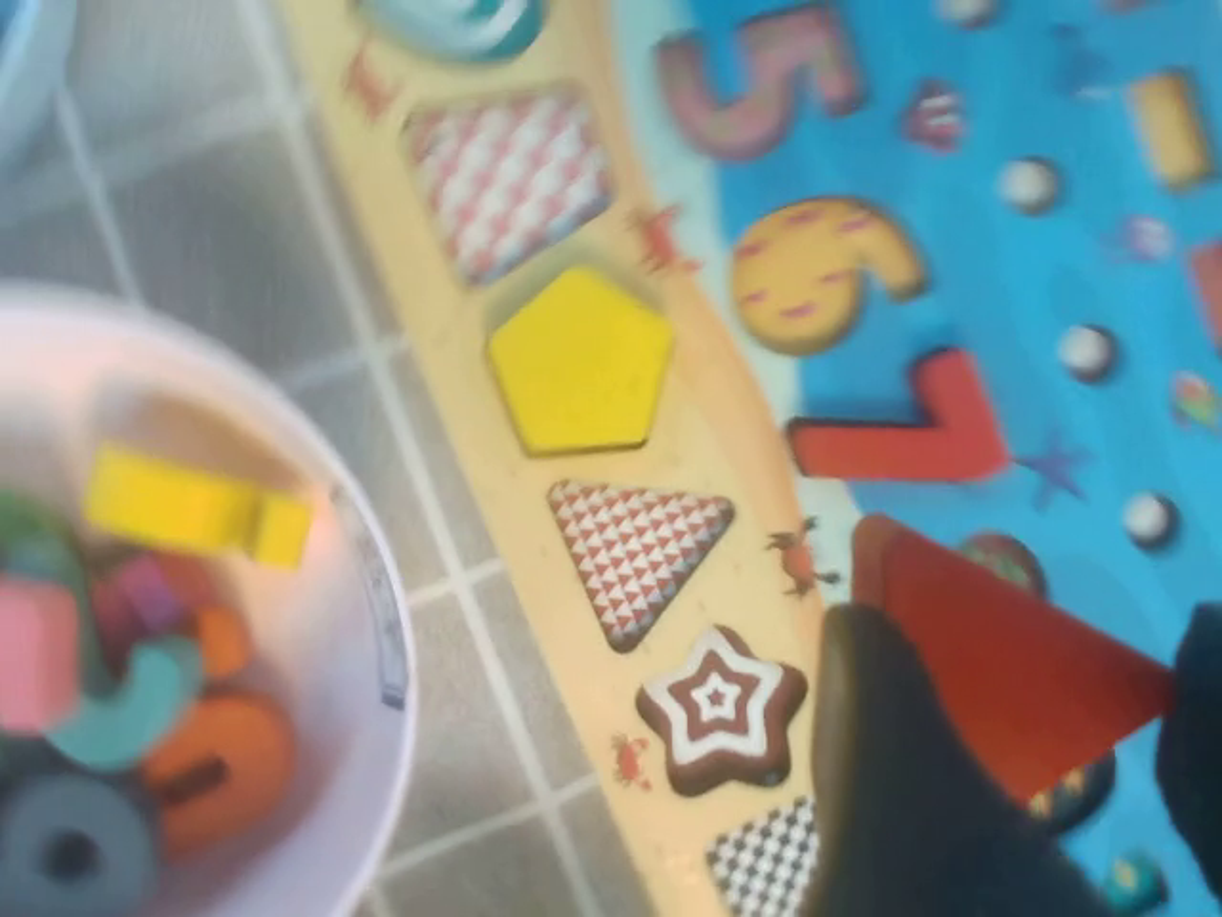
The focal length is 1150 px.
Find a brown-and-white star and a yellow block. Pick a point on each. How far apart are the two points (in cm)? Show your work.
Brown-and-white star: pixel (722, 711), depth ≈ 23.6 cm
Yellow block: pixel (583, 352), depth ≈ 22.1 cm
Offset in the image plane ≈ 7.7 cm
Depth offset = 23.6 - 22.1 = 1.5 cm
Distance = sqrt(offset in the image plane^2 + depth offset^2) = sqrt(7.7^2 + 1.5^2) = 7.8 cm
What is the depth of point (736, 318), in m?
0.231
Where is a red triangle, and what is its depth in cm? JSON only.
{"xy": [1041, 692], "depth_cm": 11.7}
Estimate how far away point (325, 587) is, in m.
0.225
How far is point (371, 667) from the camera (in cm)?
22.4
